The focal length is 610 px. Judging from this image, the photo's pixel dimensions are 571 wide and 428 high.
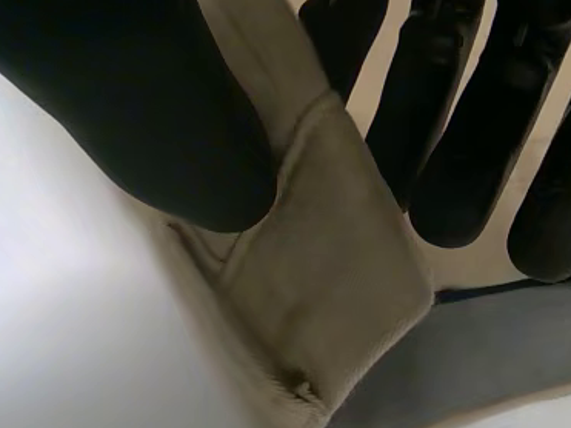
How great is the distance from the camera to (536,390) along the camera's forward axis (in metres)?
0.214

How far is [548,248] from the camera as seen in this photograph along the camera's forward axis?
0.359 feet

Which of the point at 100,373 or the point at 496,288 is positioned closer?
the point at 100,373

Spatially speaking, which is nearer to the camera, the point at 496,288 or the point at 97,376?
the point at 97,376

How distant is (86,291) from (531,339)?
161 millimetres

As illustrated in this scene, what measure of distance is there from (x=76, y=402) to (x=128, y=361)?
0.061ft

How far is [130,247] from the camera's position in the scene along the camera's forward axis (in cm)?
20.7

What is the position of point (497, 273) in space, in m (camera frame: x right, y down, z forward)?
(0.085, 0.024, 0.235)

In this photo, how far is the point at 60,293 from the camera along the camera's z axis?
0.642ft

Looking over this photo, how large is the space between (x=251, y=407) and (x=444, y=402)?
6.8 cm

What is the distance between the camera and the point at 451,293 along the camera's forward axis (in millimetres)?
226

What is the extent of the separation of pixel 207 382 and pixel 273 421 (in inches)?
0.95

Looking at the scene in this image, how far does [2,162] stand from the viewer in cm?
21.1

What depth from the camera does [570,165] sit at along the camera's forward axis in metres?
0.110

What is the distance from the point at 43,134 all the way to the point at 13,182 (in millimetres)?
20

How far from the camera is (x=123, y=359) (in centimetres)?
19.1

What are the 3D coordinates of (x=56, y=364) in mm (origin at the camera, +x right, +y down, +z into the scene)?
(-68, 45, 186)

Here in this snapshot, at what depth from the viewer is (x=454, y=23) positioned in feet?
0.454

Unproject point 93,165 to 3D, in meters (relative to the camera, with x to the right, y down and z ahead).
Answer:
(-0.065, -0.016, 0.217)

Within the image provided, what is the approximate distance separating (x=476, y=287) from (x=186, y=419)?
0.388ft
